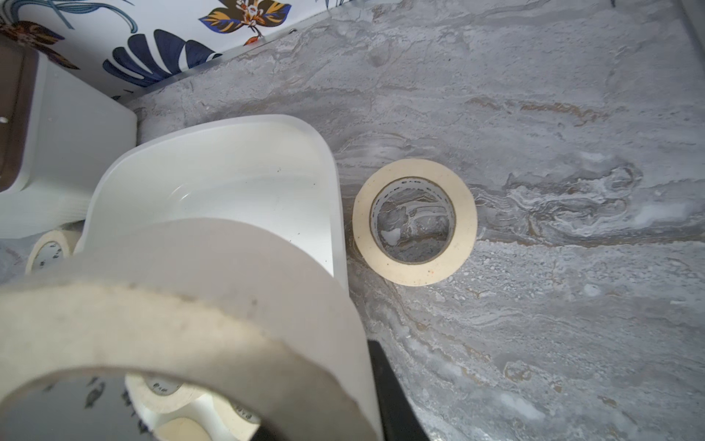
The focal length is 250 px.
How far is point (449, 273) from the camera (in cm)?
21.9
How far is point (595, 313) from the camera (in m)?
0.212
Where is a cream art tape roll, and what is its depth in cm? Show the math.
Position in the image: (424, 175)
Edges: (414, 158), (414, 285)
Span in pixels = 285 − 158 = 127 px
Physical span ≈ 11.5 cm
Depth = focal length × physical span / span in pixels = 250 × 11.5 / 127 = 22.6 cm
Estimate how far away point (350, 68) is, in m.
0.335
